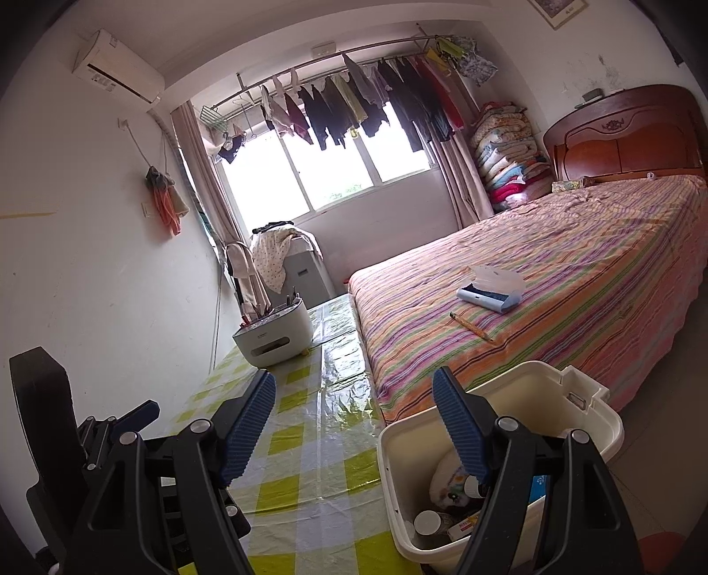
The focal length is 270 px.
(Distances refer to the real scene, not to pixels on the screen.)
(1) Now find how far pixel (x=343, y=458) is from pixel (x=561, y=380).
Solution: approx. 10.3 inches
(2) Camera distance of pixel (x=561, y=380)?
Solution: approx. 8.9 inches
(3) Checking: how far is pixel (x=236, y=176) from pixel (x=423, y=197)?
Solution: approx. 82.8 inches
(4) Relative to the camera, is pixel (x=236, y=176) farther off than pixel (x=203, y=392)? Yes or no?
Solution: yes
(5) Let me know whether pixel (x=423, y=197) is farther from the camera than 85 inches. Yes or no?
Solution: yes
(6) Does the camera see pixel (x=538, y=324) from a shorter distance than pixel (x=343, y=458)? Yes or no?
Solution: no
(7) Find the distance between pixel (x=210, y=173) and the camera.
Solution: approx. 65.8 inches
